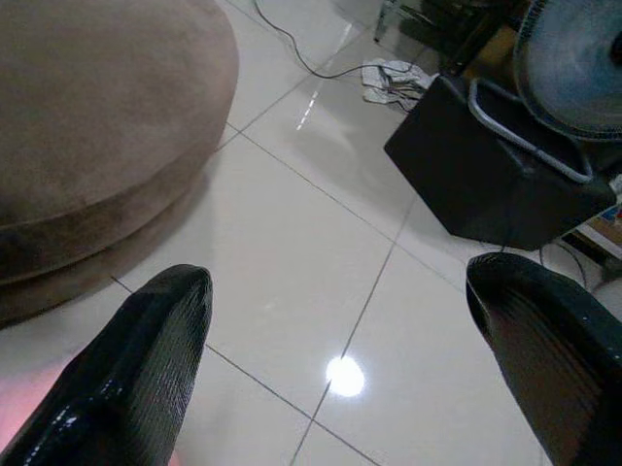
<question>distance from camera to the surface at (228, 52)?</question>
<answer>About 73 cm.</answer>
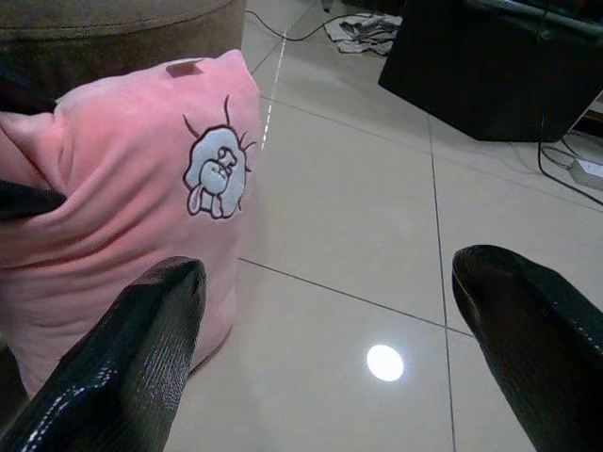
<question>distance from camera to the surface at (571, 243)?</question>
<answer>About 88 cm.</answer>
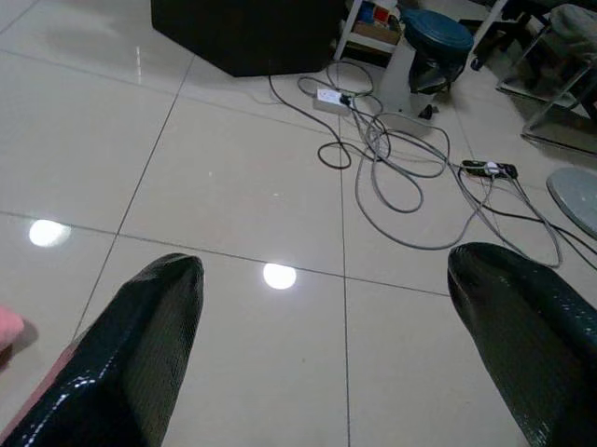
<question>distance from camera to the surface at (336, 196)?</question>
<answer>About 111 cm.</answer>
